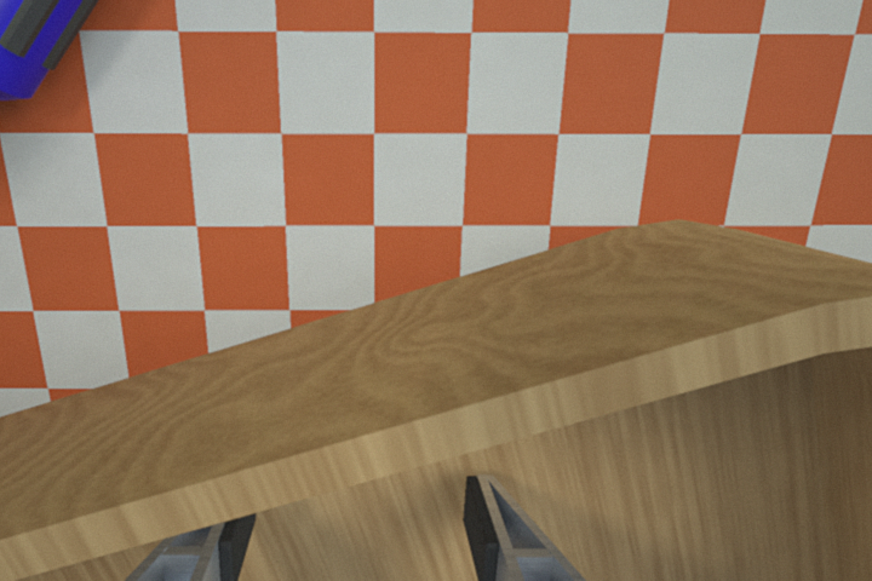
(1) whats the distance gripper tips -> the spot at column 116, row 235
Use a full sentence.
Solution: The distance separating the spot at column 116, row 235 from the fingertips is 7.8 cm.
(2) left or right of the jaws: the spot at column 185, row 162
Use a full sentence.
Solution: The lateral correction needed for the spot at column 185, row 162 is to the left.
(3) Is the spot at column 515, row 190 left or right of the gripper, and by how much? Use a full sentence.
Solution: The lateral move that lines the hand up with the spot at column 515, row 190 is 3.2 cm to the right.
